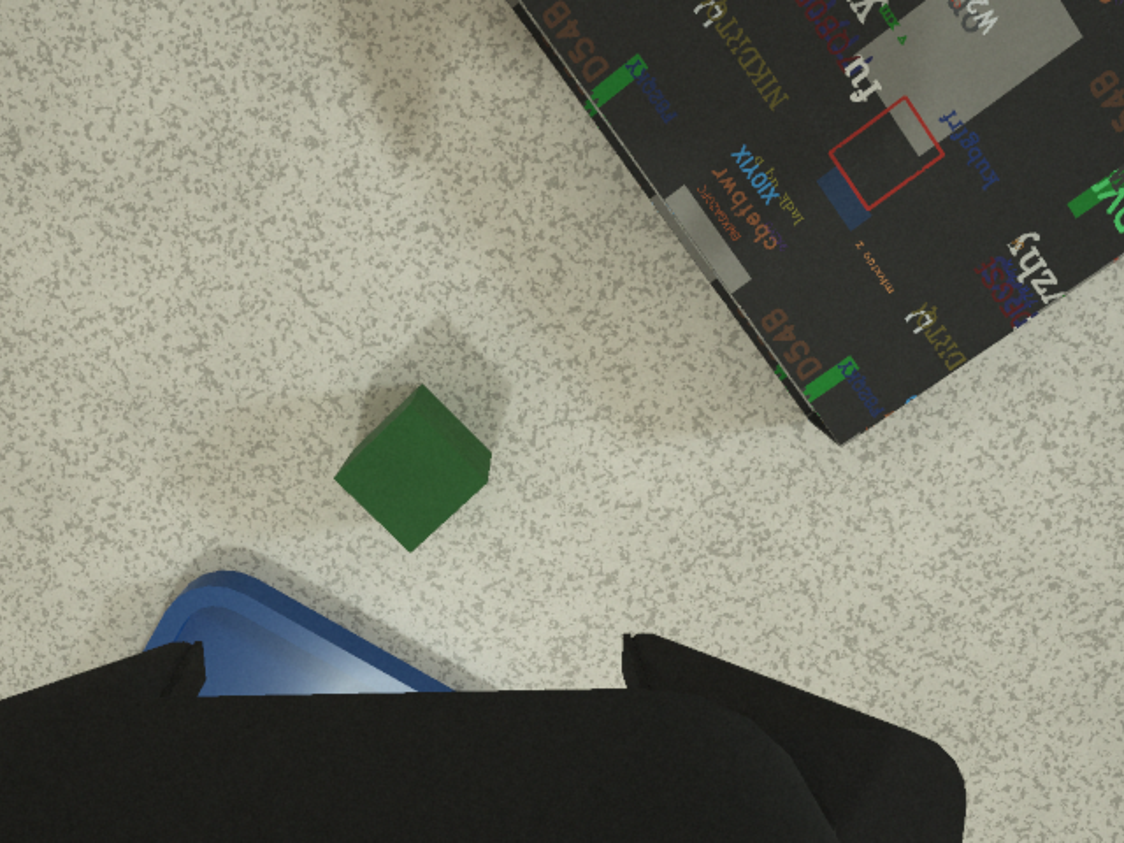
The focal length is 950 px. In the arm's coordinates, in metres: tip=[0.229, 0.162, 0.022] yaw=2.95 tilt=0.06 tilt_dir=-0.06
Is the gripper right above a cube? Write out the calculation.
Cube: pixel (417, 468)
Where the gripper would land: (454, 494)
Error right in the picture: about -0.008 m
Error up in the picture: about 0.006 m
Picture right, in the arm's axes = (cos(yaw), sin(yaw)) = (cos(2.95), sin(2.95)) = (-0.982, 0.190)
Picture up, in the arm's axes = (-sin(yaw), cos(yaw)) = (-0.190, -0.982)
Move = error right * picture right + error up * picture up = -0.008 * (-0.982, 0.190) + 0.006 * (-0.190, -0.982) = (0.007, -0.007) m
New position = tip + move = (0.229, 0.162) + (0.007, -0.007) = (0.236, 0.155) m
Length of the move = sqrt(0.007^2 + (-0.007)^2) = 0.010 m
Lined up (within 0.02 m)? 0.010 < 0.02, so yes
